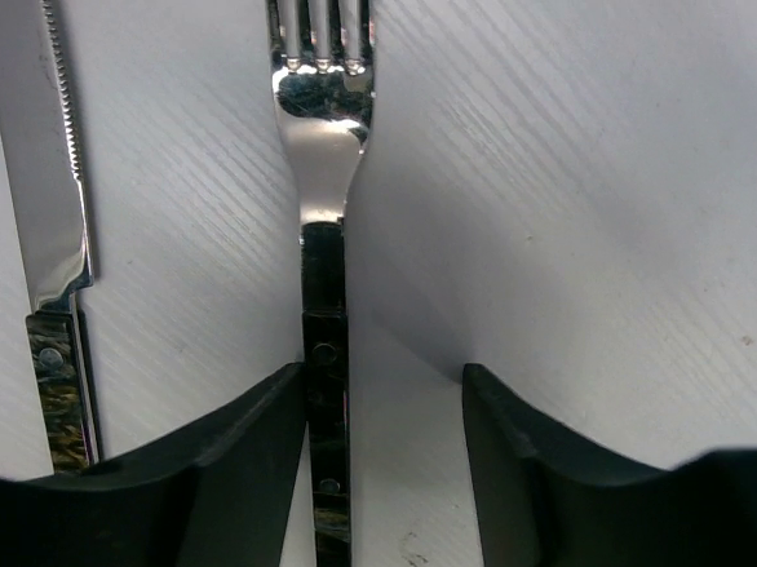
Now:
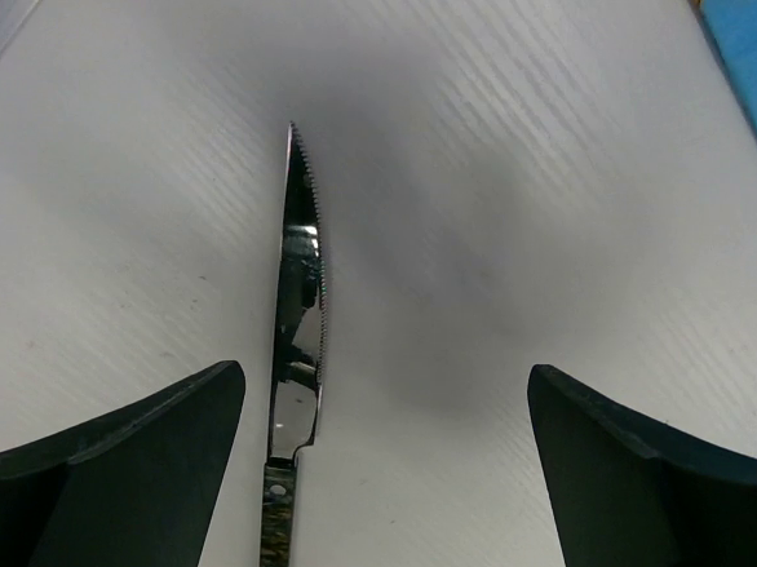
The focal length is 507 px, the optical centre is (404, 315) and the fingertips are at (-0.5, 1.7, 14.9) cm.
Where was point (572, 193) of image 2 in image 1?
out of view
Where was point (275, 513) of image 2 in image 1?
[56, 392]
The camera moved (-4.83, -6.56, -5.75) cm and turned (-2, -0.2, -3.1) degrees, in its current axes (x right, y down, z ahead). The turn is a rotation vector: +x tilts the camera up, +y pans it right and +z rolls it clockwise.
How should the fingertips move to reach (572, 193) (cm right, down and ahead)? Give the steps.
In image 1: out of view, so can't triangulate
Depth by eye ≈ 15.3 cm
Right of the camera = (x − centre x) × depth / focal length = (572 − 404) × 15.3 / 507 = 5.1 cm
Down from the camera = (y − centre y) × depth / focal length = (193 − 315) × 15.3 / 507 = -3.7 cm
From the fingertips = (right, down, depth) − fingertips = (5.1, -3.7, 15.3) − (-0.5, 1.7, 14.9) = (5.6, -5.4, 0.4) cm
Between the fingers? no
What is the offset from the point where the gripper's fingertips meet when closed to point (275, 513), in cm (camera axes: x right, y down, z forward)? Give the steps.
In image 1: (56, 392)
Lens distortion: small
With the camera's turn undone = (56, 392) rotated by (2, 0.2, 3.1) degrees = (57, 355)
Disparity in x = 57 − 275 = -218 px
Pixels from centre = 57 − 404 = -347 px
Depth = (focal length × move right − pixels from centre × move ahead) / disparity = (507 × (-4.83) − (-347) × (-5.75)) / (-218) = (-2448.81 − 1995.25) / (-218) = -4444.06 / (-218) = 20.4 cm
Right of the camera = (x − centre x) × depth / focal length = (275 − 404) × 20.4 / 507 = -5.2 cm
Down from the camera = (y − centre y) × depth / focal length = (513 − 315) × 20.4 / 507 = 8.0 cm
From the fingertips = (right, down, depth) − fingertips = (-5.2, 8.0, 20.4) − (-0.5, 1.7, 14.9) = (-4.7, 6.3, 5.5) cm
Between the fingers? no
